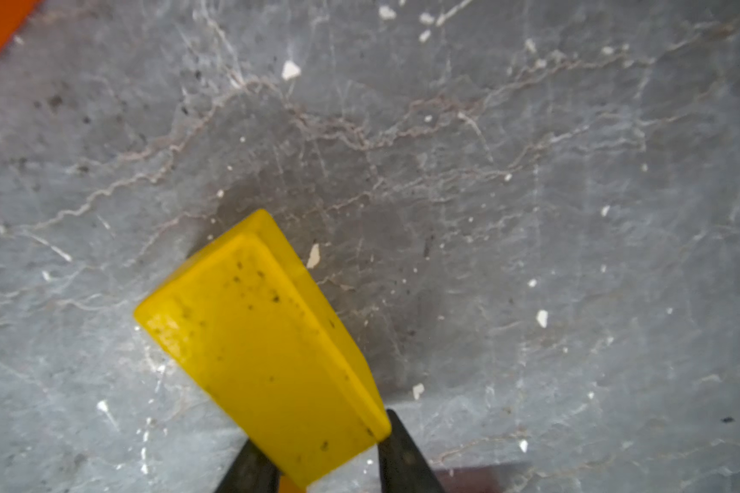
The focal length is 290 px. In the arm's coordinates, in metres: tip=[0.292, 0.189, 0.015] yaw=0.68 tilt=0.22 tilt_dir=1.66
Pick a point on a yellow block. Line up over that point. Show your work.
Yellow block: pixel (276, 384)
Spot straight below the gripper: (336, 406)
Gap right in the image ≈ -0.016 m
Gap up in the image ≈ 0.032 m
Image right, in the arm's axes = (cos(yaw), sin(yaw)) = (cos(0.68), sin(0.68)) = (0.778, 0.629)
Image up, in the arm's axes = (-sin(yaw), cos(yaw)) = (-0.629, 0.778)
Move = gap right * image right + gap up * image up = -0.016 * (0.778, 0.629) + 0.032 * (-0.629, 0.778) = (-0.033, 0.015) m
Target = tip + move = (0.292, 0.189) + (-0.033, 0.015) = (0.259, 0.204) m
Distance to move = sqrt((-0.033)^2 + 0.015^2) = 0.036 m
Lined up to begin with (within 0.02 m)? 0.036 >= 0.02, so no
